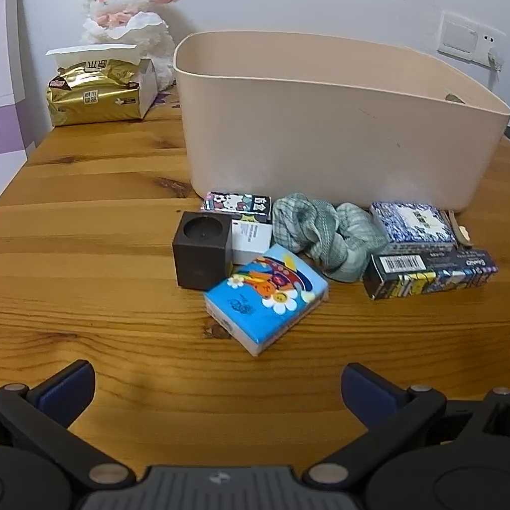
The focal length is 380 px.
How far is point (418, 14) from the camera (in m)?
0.495
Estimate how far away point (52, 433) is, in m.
0.072
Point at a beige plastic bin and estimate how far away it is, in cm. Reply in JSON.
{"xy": [335, 123], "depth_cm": 23.6}
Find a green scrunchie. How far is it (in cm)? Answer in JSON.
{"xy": [325, 236], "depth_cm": 22.0}
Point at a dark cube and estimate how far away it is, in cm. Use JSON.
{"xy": [202, 256], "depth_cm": 22.5}
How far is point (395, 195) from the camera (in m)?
0.285
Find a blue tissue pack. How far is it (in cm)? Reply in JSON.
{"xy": [267, 299], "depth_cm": 22.1}
